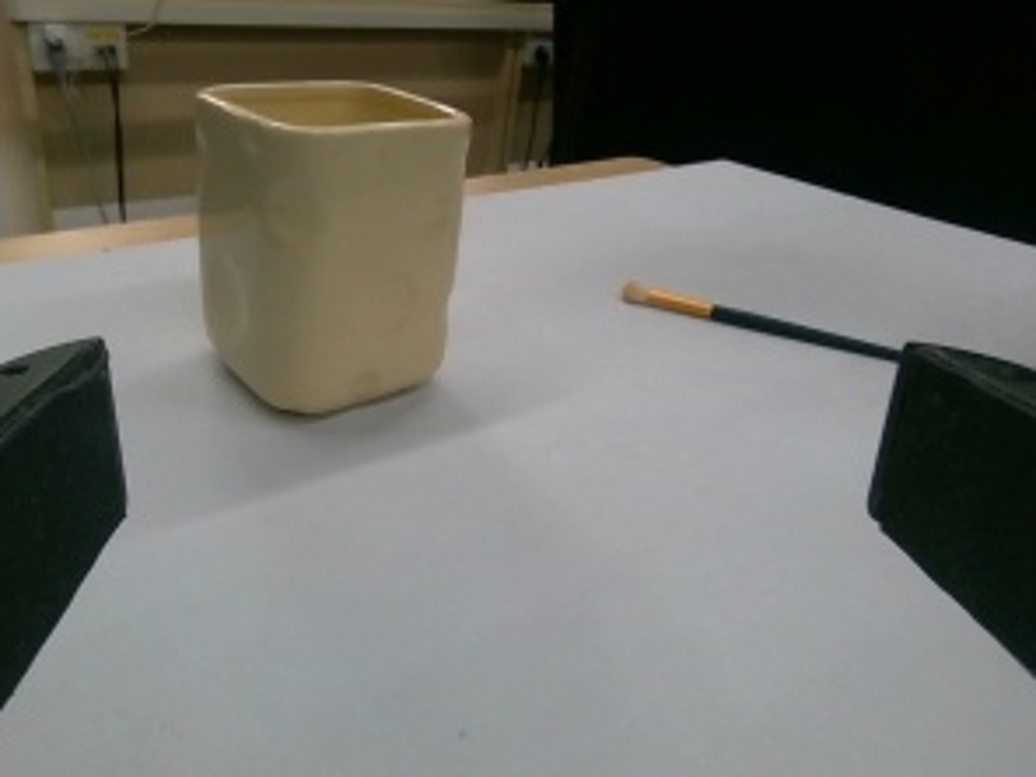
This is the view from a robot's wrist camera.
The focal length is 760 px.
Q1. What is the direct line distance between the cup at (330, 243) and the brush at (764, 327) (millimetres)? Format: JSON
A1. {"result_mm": 256}

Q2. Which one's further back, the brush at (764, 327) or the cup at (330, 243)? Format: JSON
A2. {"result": "brush"}

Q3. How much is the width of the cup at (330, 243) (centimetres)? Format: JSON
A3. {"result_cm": 9.9}

